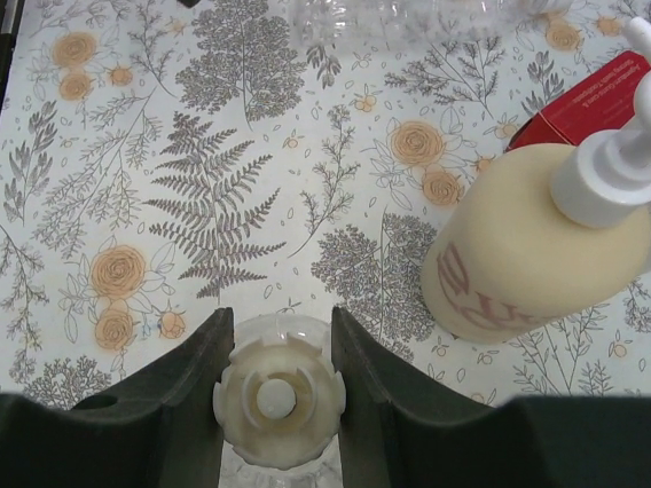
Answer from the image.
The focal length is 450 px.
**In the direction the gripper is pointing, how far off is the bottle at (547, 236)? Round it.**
4cm along the approach axis.

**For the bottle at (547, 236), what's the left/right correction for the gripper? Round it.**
10cm to the right.

